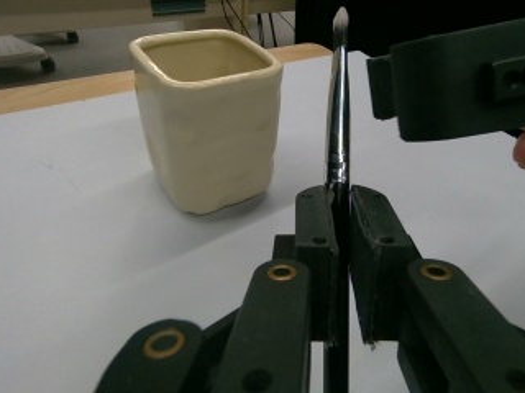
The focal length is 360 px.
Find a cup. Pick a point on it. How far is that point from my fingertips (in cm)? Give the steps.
Where the fingertips would meet: pixel (332, 220), depth: about 11.4 cm
Cup: pixel (204, 115), depth: about 20.8 cm
Ahead = object depth - fingertip depth = 20.8 - 11.4 = 9.4 cm
Right of the fingertips: about -6.7 cm
Down from the fingertips: about -5.5 cm
Total distance = sqrt(ahead^2 + right^2 + down^2) = sqrt(9.4^2 + (-6.7)^2 + (-5.5)^2) = 12.8 cm
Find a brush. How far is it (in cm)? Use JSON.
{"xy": [337, 105], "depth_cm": 9.2}
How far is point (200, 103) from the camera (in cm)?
20.2
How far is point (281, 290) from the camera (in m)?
0.065
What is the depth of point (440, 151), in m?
0.381
